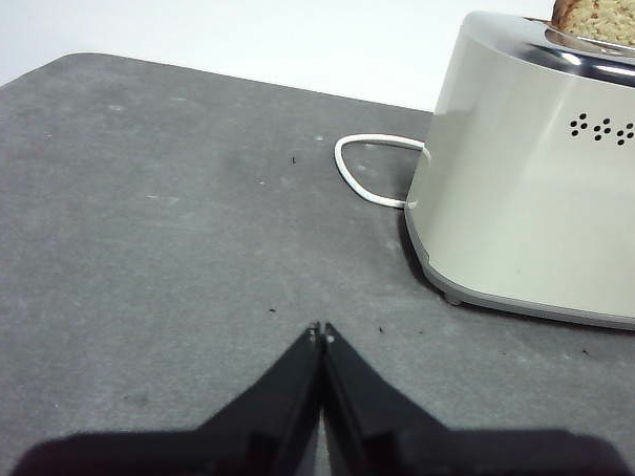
Please identify which of the spot at [204, 160] and the spot at [142, 230] is nearest the camera.
=> the spot at [142, 230]
Find out if the toaster @ [533, 179] is farther than 62 centimetres from the camera
Reply YES or NO.
=> NO
Which one is more distant from the lens: the crust @ [568, 8] or the spot at [129, 334]?
=> the crust @ [568, 8]
Judge whether the spot at [221, 215] lies more than 68 centimetres away from the camera. Reply YES or NO.
=> NO
Camera-to-spot at [121, 123] range?
=> 52.8 centimetres
How far away from the viewer does the spot at [402, 382] sit?
=> 28.3 centimetres
Calculate the distance from the spot at [204, 160] to the crust @ [568, 8].
=> 33.6 centimetres
